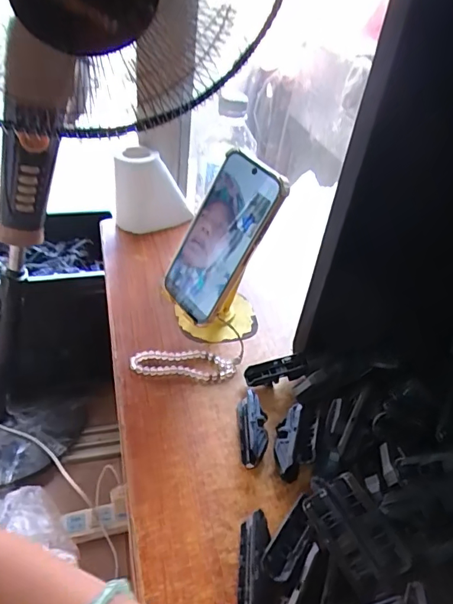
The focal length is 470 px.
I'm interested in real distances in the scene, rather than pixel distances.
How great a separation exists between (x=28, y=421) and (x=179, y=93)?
791mm

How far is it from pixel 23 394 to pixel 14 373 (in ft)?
0.196

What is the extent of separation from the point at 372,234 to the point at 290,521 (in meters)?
0.247

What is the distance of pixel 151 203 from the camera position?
683 mm

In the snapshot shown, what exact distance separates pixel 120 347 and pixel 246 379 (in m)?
0.133

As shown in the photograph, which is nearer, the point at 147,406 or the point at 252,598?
the point at 252,598

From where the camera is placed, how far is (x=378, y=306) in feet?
1.581

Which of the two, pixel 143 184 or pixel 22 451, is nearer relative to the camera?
pixel 143 184

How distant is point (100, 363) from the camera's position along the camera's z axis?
109.9 cm

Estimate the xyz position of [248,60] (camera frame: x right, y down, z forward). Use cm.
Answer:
(2.8, -31.1, 60.4)

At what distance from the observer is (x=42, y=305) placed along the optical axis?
97.4cm

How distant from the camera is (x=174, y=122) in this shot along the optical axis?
60.9 cm

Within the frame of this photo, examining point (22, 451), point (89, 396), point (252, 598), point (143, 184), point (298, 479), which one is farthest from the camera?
point (89, 396)

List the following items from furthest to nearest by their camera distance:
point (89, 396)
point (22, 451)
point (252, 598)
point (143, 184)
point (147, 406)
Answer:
point (89, 396)
point (22, 451)
point (143, 184)
point (147, 406)
point (252, 598)

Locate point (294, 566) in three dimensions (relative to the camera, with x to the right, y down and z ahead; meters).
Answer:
(0.045, 0.177, 0.314)

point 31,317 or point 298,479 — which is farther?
point 31,317

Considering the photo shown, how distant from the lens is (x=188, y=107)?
630 mm

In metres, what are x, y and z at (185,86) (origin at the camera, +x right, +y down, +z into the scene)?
(-0.050, -0.265, 0.575)

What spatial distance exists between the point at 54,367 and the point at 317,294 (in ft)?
2.668

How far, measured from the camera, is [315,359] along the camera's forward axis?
1.500 ft

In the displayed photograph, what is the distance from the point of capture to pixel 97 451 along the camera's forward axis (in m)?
1.027

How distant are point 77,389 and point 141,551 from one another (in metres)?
0.838

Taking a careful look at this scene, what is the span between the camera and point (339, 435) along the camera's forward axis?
39.0 centimetres
